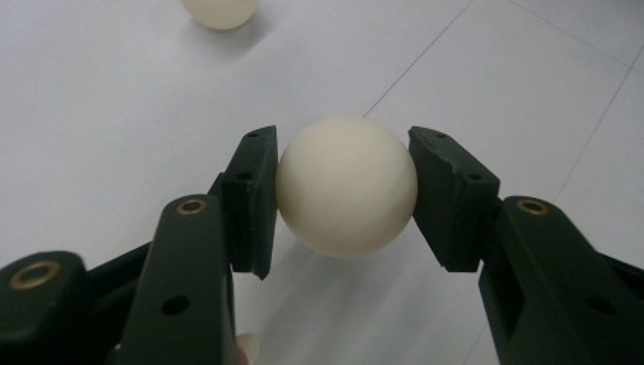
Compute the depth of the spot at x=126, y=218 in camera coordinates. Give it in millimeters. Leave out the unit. 134
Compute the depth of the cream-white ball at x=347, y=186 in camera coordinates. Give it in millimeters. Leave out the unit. 88
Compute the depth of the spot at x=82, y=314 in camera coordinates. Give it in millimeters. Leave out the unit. 60
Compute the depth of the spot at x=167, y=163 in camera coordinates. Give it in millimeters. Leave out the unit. 145
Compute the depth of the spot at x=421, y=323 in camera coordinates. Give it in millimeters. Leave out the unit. 125
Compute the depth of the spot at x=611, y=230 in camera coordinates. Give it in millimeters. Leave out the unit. 144
